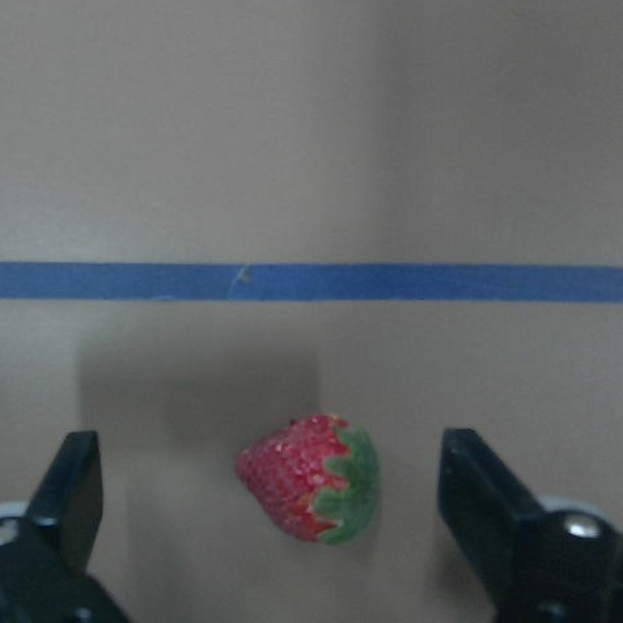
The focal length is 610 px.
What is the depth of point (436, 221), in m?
0.163
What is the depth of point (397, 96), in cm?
15.8
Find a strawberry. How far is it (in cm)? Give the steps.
Location: (312, 473)
Opposite edges: (288, 429), (349, 538)
Size in the image = sqrt((349 - 288)^2 + (538 - 429)^2) = 125 px
Real size: about 3.0 cm
Distance from the camera = focal length * real size / size in the image = 610 * 3.0 / 125 = 14.6 cm
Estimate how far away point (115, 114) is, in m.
0.157
